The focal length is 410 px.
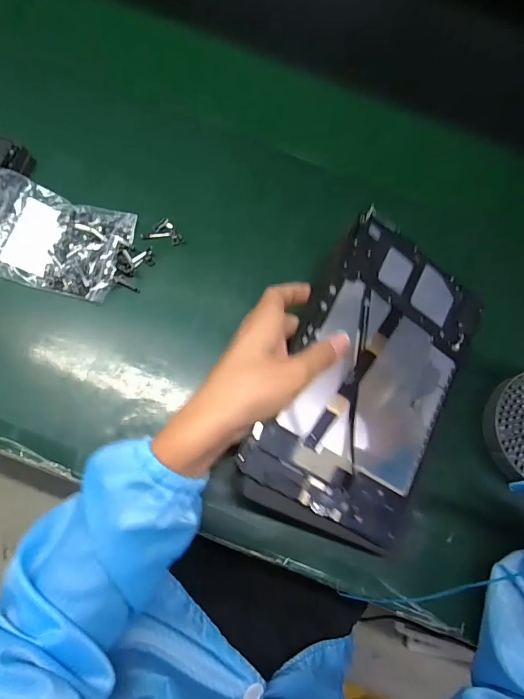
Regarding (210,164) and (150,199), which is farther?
(210,164)

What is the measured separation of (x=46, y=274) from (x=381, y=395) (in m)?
0.365

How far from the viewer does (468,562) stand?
0.345 m

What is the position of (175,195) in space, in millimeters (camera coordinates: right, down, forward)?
(-94, -160, 451)

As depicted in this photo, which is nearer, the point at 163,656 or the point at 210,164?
the point at 163,656

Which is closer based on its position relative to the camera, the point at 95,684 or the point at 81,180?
the point at 95,684

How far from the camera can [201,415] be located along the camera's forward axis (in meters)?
0.272

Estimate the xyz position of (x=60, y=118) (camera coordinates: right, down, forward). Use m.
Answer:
(-0.224, -0.251, 0.473)

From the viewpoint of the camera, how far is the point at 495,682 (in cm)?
29.7

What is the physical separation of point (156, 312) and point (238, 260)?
0.322 feet

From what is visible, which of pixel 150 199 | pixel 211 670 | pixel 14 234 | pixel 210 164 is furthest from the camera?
pixel 210 164

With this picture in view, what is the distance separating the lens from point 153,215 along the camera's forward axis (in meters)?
0.427

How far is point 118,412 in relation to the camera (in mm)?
366

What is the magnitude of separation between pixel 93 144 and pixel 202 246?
176 millimetres

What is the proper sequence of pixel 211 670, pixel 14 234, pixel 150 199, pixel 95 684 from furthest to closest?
pixel 150 199, pixel 14 234, pixel 211 670, pixel 95 684

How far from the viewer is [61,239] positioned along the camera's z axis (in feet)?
1.325

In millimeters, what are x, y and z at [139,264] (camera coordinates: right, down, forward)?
(-122, -82, 409)

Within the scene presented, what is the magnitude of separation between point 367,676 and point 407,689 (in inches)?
3.53

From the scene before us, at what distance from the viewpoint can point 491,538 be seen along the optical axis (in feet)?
1.140

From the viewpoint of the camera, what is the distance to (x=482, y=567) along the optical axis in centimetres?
34.0

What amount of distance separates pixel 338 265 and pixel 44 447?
0.300 meters

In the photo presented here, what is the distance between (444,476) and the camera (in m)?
0.371

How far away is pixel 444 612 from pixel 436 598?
16 millimetres
